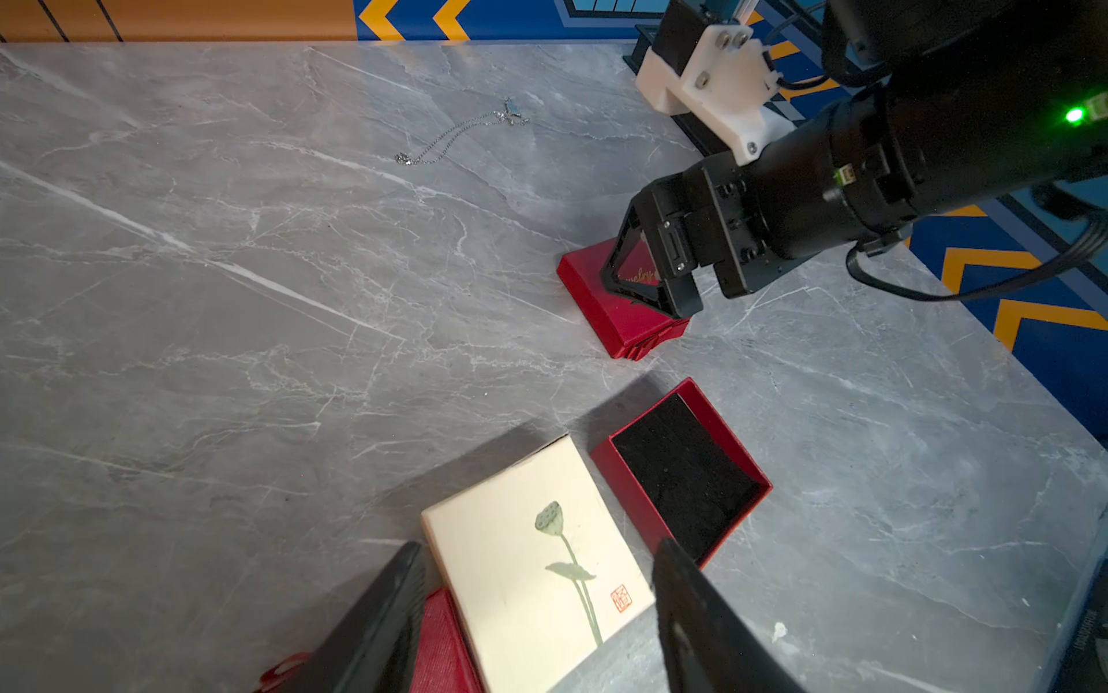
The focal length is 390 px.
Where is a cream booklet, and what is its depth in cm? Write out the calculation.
Location: (544, 578)
Edge pixels: (460, 613), (618, 530)
Span in pixels = √((618 - 460)² + (613 - 530)²) = 178 px
True span ≈ 8.5 cm
Depth = focal length · true span / span in pixels = 390 · 8.5 / 178 = 18.6 cm
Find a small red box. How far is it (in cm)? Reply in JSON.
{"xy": [609, 460], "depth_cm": 24.4}
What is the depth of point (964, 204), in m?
0.14
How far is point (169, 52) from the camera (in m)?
0.33
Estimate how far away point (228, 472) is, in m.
0.20
